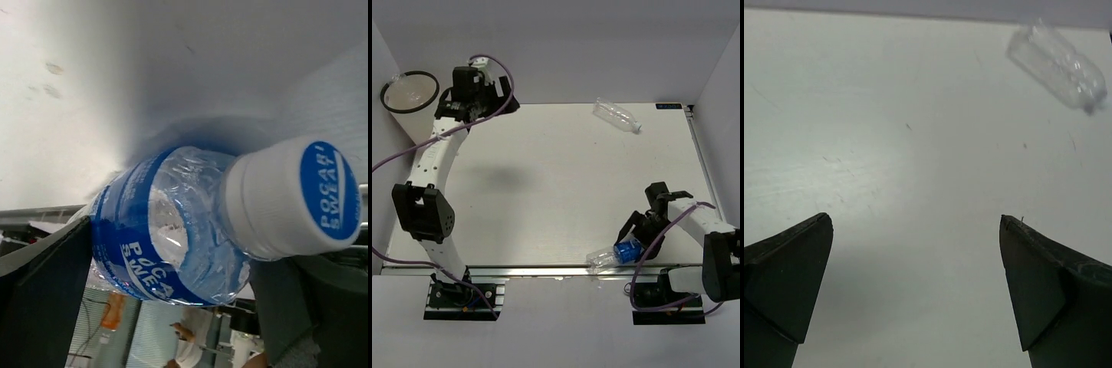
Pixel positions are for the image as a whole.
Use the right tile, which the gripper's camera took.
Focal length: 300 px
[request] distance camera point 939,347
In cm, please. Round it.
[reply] 41 centimetres
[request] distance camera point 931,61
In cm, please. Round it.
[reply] 46 centimetres
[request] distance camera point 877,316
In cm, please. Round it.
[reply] 39 centimetres
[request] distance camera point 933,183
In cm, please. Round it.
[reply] 44 centimetres
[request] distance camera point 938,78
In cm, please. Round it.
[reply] 46 centimetres
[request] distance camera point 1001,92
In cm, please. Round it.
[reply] 50 centimetres
